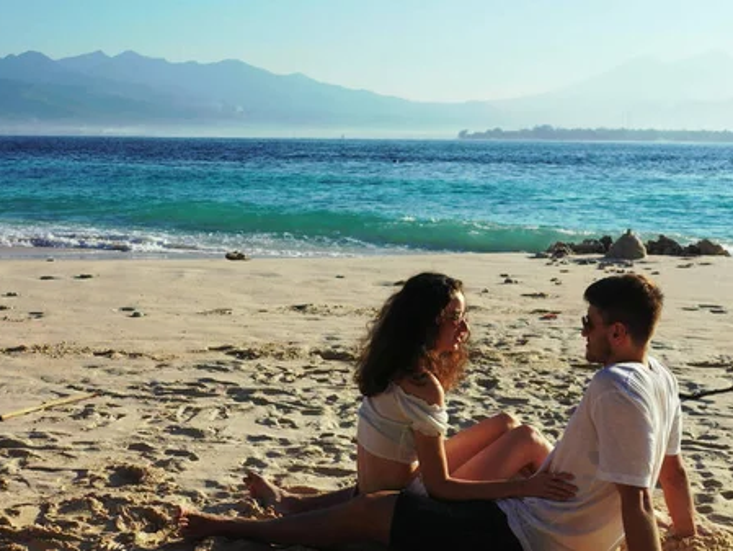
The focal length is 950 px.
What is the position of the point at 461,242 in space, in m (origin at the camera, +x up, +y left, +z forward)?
(0.59, -1.71, 17.21)

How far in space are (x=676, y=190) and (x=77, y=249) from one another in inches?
830

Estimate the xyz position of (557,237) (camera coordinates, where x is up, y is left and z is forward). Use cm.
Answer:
(70, -354, 1771)

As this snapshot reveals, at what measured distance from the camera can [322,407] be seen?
549 centimetres

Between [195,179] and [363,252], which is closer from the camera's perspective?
[363,252]

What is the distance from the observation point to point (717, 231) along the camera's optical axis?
1929 centimetres

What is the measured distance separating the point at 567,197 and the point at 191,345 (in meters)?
21.5

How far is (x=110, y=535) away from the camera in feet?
12.4

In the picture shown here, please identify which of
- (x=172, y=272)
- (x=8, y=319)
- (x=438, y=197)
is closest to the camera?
(x=8, y=319)

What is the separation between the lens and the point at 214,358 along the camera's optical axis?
6642mm

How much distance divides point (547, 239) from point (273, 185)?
45.6ft

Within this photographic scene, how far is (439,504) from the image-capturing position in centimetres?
333

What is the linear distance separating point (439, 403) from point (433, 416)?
0.05 meters

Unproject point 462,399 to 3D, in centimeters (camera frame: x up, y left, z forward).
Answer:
(-74, -57, 567)

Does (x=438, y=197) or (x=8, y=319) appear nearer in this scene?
(x=8, y=319)

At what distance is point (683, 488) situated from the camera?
363 centimetres

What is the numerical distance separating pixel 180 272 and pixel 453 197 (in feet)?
53.8

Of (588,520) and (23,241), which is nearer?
(588,520)

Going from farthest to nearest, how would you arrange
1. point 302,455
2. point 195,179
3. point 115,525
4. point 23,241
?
point 195,179 → point 23,241 → point 302,455 → point 115,525

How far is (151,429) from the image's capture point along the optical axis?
5.05 meters

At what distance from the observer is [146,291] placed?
9464mm

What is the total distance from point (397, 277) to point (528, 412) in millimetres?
5482

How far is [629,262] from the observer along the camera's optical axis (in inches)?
484
